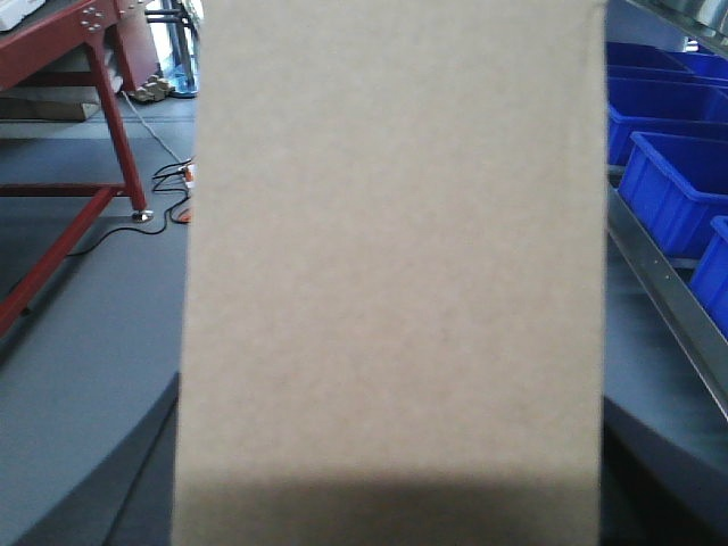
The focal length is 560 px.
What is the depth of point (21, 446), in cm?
110.9
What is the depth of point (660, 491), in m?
0.069
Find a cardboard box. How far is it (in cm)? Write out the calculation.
Location: (394, 274)
Edges: (188, 269), (604, 276)
Apparent span = √((604 − 188)² + (276 − 269)²) = 416 px
True span ≈ 5.3 cm
Depth = focal length × true span ÷ apparent span = 560 × 5.3 ÷ 416 = 7.1 cm
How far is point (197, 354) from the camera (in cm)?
7.1
